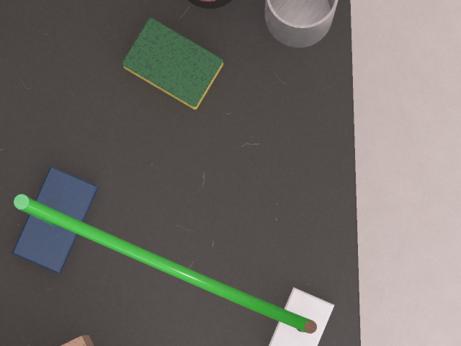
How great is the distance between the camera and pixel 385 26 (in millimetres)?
2648

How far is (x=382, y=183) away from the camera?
262.0cm

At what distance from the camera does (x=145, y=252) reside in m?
1.507

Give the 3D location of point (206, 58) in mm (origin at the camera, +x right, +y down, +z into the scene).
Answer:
(-28, -130, 1689)

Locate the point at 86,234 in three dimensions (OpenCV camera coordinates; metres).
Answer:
(-0.144, 0.062, 1.482)

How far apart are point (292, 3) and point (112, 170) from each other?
0.934 ft

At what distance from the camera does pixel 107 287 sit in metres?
1.689

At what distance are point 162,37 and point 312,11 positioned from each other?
6.99 inches

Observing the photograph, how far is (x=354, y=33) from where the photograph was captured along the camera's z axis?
104.23 inches

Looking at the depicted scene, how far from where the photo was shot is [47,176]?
1.688m

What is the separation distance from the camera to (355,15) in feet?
8.697

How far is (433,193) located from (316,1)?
967mm

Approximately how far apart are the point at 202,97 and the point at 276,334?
28.2 cm

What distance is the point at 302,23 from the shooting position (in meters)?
1.713
